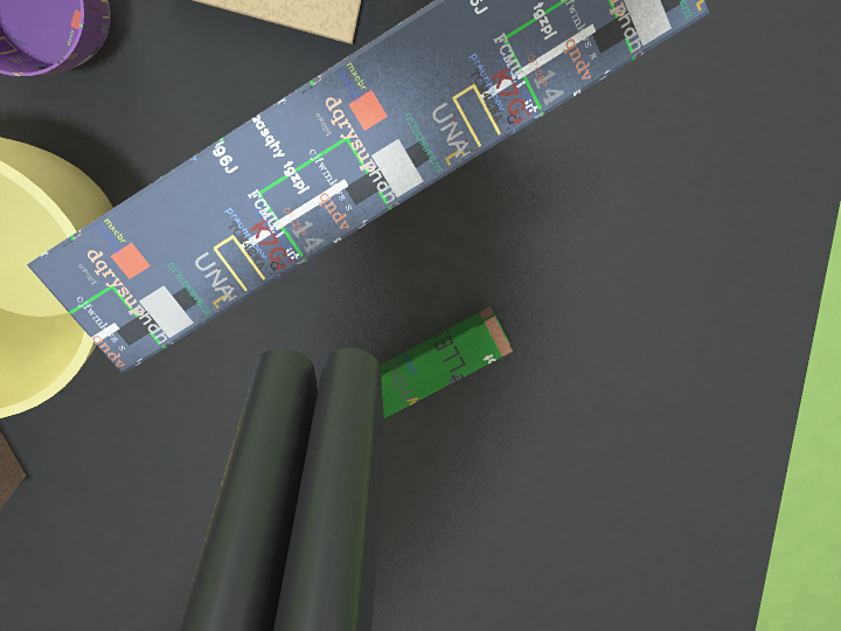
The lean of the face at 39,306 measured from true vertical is 90 degrees.
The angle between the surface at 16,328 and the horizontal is 74 degrees.
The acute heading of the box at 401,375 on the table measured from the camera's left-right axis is 28 degrees.
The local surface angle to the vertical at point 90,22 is 1 degree.
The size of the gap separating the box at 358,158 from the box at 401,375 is 4.8 inches.
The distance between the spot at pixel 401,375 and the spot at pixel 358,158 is 10.2 inches.
